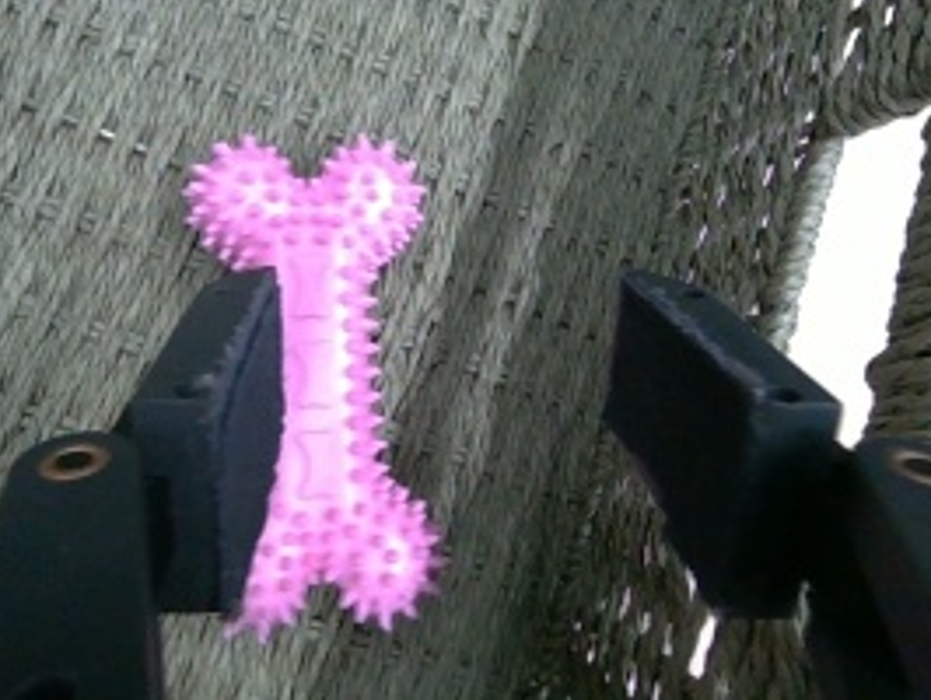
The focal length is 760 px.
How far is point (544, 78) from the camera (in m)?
0.226
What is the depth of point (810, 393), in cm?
7.3
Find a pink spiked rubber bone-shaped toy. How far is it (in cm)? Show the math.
Position in the image: (316, 229)
Opposite edges: (303, 178), (337, 583)
Size in the image = √((337 - 303)² + (583 - 178)²) = 406 px
Real size ≈ 9.4 cm
Depth = focal length × real size / size in the image = 760 × 9.4 / 406 = 17.6 cm
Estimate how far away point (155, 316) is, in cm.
20.0
